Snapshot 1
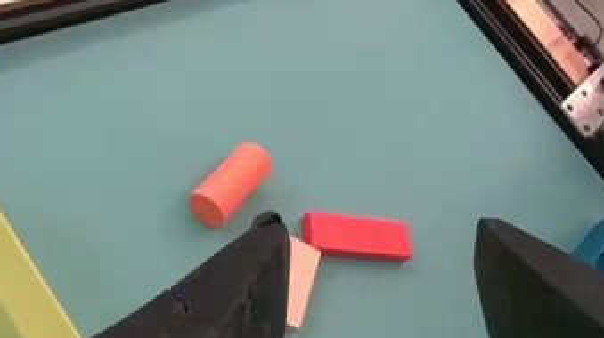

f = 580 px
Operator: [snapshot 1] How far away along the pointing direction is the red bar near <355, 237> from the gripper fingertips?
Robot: The along-axis distance from the fingertips to the red bar near <355, 237> works out to 28.8 cm.
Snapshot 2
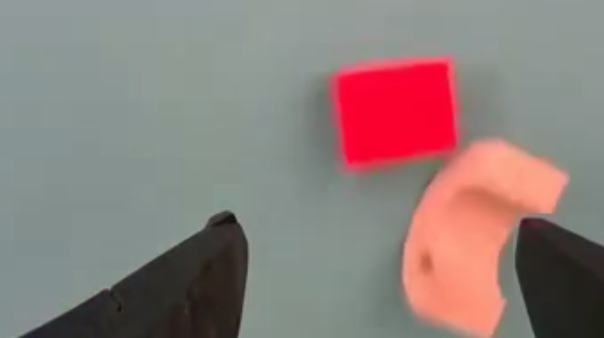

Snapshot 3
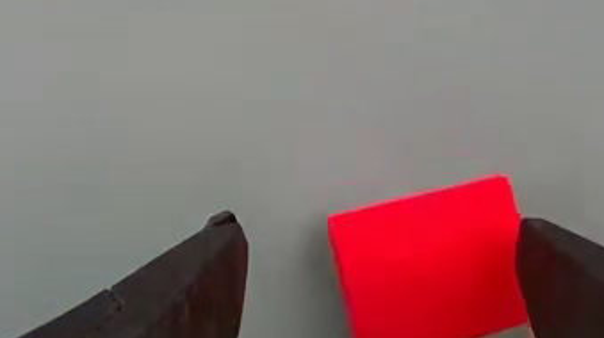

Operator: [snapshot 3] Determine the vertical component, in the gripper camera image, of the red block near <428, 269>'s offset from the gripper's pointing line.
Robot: In the wrist camera image, the vertical offset of the red block near <428, 269> from the gripper's pointing line is 0.5 cm down.
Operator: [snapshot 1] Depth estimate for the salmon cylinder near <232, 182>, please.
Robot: The range from the camera to the salmon cylinder near <232, 182> is 39.3 cm.
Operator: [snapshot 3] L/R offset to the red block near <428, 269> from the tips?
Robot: I need to move sideways to line up with the red block near <428, 269>, and the move is 0.8 cm right.
